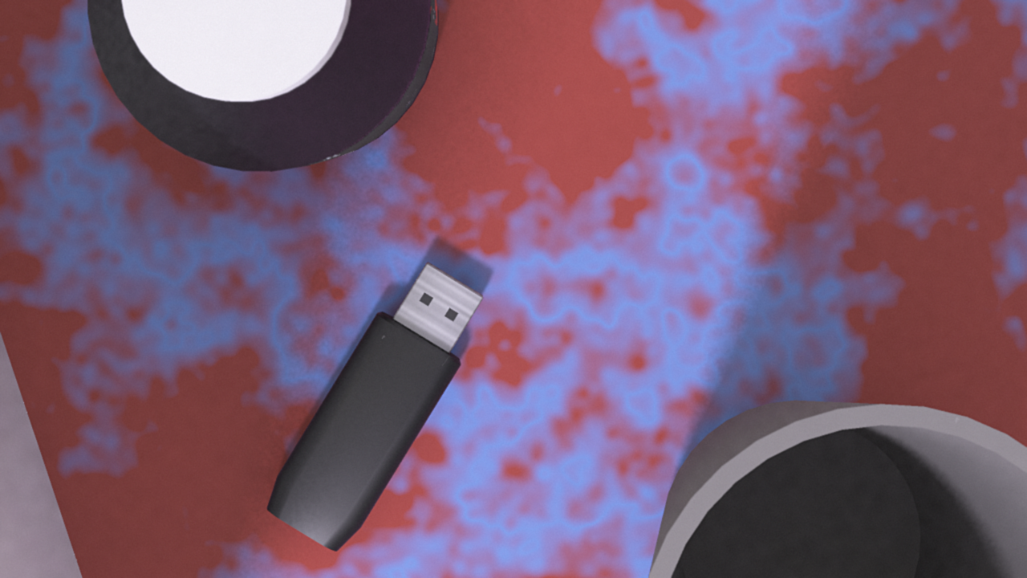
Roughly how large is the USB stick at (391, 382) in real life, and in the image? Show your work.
Actual size ≈ 5.3 cm
Edge pixels: (300, 531), (455, 278)
Size in the image = √((455 - 300)² + (531 - 278)²) = 297 px
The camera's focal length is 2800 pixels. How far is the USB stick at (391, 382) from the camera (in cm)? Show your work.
Distance from the camera = focal length · actual size / size in the image = 2800 · 5.3 / 297 = 50.0 cm
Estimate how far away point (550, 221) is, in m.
0.508
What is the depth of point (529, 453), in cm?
51.1
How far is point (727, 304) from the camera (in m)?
0.510
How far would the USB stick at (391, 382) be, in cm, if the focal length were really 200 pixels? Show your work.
Distance from the camera = focal length · actual size / size in the image = 200 · 5.3 / 297 = 3.6 cm
